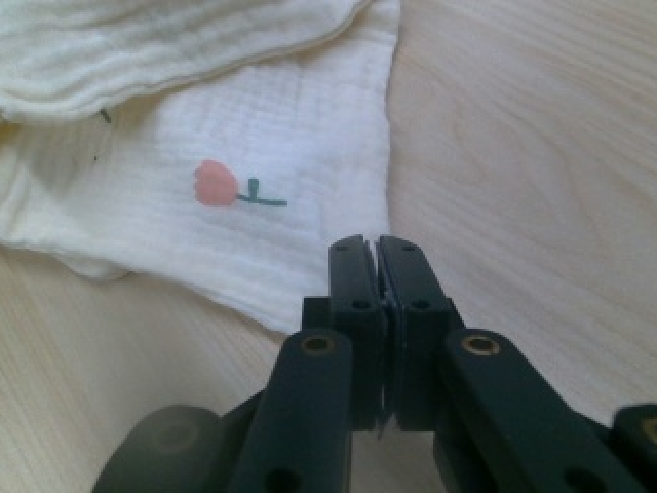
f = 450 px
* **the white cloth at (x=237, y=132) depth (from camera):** 13.4 cm.
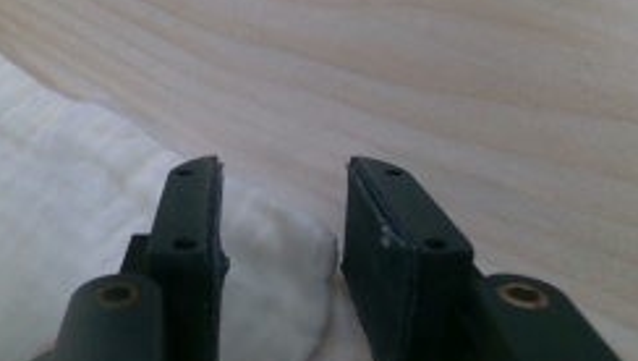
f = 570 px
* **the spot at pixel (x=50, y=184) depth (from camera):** 11.3 cm.
